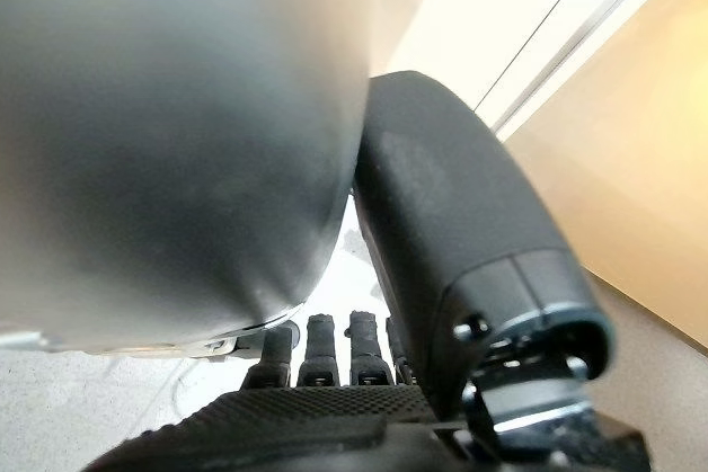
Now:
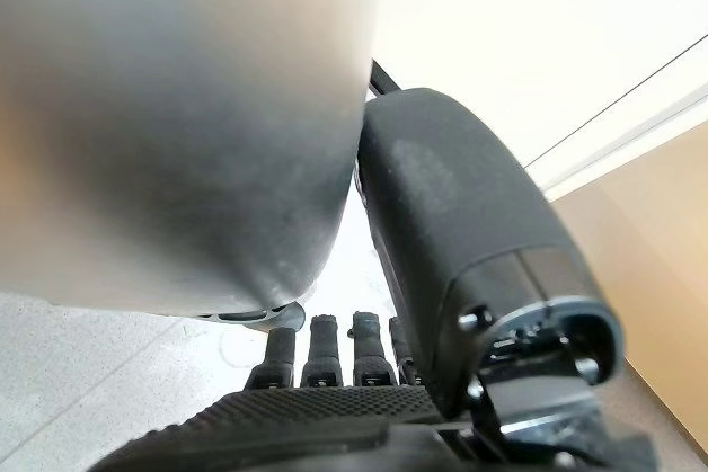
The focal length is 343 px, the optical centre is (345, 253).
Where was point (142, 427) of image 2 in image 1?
out of view
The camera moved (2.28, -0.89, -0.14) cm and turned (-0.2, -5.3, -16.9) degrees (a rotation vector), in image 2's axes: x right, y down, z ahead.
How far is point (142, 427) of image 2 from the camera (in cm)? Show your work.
Same point in image 1: out of view, so can't triangulate
Depth by eye ≈ 60.3 cm
